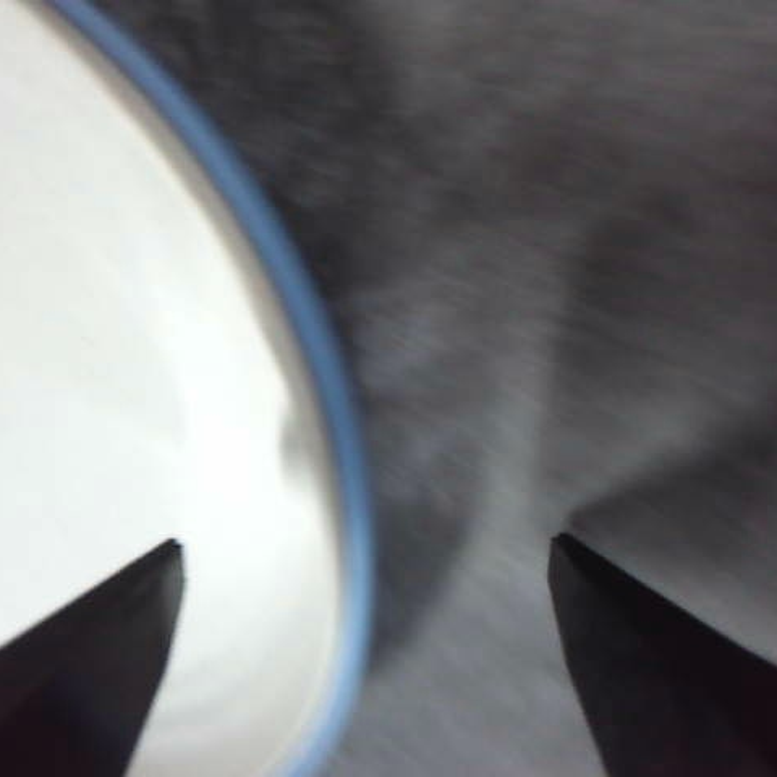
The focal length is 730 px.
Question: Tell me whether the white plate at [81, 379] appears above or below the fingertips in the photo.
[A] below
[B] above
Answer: B

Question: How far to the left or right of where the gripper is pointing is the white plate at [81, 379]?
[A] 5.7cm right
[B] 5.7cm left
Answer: B

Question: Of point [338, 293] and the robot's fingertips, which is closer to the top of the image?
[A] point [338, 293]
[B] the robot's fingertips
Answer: A

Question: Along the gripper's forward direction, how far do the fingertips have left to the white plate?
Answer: 3.2cm.

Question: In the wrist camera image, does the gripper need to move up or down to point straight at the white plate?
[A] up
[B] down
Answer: A

